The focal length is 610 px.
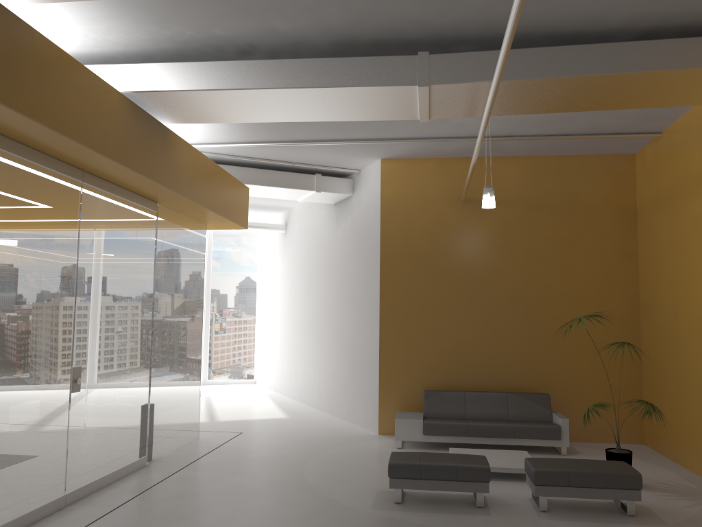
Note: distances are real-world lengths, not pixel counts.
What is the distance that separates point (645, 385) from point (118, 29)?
849 cm

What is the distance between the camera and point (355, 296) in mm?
10850

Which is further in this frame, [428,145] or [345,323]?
[345,323]

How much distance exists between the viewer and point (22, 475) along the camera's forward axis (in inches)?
206

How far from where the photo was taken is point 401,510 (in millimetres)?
5872

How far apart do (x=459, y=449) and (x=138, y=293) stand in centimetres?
453

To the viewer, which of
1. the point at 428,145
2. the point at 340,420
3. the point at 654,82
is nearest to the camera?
the point at 654,82

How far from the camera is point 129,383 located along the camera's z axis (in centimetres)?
709

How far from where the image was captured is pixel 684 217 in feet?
25.5

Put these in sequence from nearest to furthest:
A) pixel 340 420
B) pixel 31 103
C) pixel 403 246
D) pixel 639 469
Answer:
pixel 31 103 → pixel 639 469 → pixel 403 246 → pixel 340 420

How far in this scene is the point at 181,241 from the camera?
28.1 ft

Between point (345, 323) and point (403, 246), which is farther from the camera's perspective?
point (345, 323)

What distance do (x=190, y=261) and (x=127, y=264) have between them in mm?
1865

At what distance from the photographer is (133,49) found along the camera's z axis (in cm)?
612

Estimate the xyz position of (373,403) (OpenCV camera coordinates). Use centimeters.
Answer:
(38, 229, 993)

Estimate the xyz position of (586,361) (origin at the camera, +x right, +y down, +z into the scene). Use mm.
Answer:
(3653, 1515, 9431)

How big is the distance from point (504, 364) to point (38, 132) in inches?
288

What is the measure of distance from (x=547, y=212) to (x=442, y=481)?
5244 millimetres

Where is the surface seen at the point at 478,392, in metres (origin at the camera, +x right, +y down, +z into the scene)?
(1.94, 1.96, 9.24)

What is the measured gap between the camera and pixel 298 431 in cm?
988

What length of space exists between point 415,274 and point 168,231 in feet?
12.9

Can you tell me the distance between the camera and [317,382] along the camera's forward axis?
1248cm

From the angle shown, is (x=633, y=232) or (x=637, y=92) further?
(x=633, y=232)
